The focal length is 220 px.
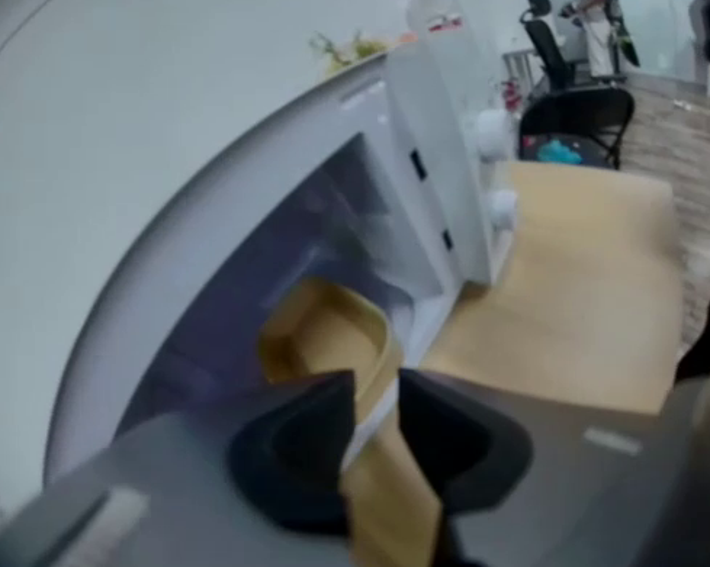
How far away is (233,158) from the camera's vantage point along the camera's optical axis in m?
0.074

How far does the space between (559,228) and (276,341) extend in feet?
1.291

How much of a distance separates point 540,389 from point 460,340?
9.4 cm

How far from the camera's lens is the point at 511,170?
314 mm

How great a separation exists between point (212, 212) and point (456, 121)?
13.7 cm

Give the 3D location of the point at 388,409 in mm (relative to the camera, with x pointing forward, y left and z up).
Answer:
(199, -31, -124)

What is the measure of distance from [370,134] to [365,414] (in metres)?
0.209

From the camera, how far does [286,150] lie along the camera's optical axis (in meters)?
0.085

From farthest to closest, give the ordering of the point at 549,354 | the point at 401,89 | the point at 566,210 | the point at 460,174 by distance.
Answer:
the point at 566,210
the point at 549,354
the point at 460,174
the point at 401,89

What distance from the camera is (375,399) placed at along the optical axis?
17.5 cm

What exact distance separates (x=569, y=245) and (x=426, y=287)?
195mm

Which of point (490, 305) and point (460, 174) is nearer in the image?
point (460, 174)

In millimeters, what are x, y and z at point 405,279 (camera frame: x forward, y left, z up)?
(221, -52, 4)

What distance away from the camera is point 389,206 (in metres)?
0.148

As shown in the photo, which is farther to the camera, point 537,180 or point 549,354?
point 537,180

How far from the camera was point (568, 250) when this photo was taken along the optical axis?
0.193 metres

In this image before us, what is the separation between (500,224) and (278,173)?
0.183 m

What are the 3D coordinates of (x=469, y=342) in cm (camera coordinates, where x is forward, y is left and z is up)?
(21.4, -12.1, -6.6)

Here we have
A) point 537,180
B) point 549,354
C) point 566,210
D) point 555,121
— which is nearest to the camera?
point 549,354

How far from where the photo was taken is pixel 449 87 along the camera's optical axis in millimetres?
89

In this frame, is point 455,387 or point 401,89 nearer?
point 455,387

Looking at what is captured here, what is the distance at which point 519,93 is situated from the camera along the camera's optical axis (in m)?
1.083

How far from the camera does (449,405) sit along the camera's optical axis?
0.064 meters
